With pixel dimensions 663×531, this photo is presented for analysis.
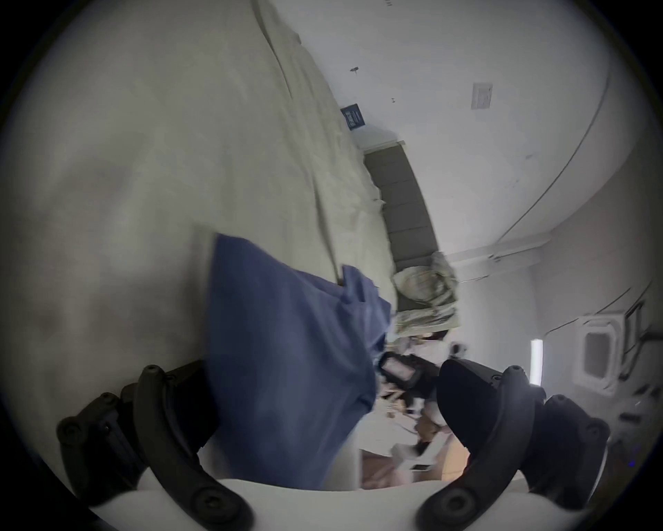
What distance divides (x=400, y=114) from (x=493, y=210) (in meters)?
2.480

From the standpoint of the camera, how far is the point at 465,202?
2.076m

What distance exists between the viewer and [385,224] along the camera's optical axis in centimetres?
100.4

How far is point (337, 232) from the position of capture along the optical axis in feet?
1.075

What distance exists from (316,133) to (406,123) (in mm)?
1137

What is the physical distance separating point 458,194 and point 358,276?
2.293m

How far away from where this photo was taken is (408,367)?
8.87 inches

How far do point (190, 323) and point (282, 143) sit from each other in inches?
7.69

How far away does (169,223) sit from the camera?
0.072 m

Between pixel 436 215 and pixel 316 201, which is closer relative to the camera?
pixel 316 201

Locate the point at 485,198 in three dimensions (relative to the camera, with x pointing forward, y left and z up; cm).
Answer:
(198.6, -202.1, 89.6)

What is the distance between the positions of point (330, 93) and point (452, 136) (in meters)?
1.015

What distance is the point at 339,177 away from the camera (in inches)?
16.08

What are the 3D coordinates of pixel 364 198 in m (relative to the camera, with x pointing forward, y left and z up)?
(0.677, -0.118, 0.242)

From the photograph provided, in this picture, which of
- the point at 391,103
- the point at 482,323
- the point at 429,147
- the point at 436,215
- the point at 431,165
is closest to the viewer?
the point at 391,103

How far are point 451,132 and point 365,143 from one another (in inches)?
26.57

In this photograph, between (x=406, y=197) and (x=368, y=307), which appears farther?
(x=406, y=197)

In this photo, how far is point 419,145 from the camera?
1.227m

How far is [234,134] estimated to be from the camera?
116 millimetres

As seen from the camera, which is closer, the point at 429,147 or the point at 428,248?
the point at 428,248

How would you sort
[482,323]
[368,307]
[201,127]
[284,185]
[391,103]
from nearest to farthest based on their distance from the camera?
1. [201,127]
2. [284,185]
3. [368,307]
4. [391,103]
5. [482,323]

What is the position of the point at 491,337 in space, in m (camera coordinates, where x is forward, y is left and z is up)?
(4.060, -4.411, -1.979)

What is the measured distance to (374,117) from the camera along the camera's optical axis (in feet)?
3.231
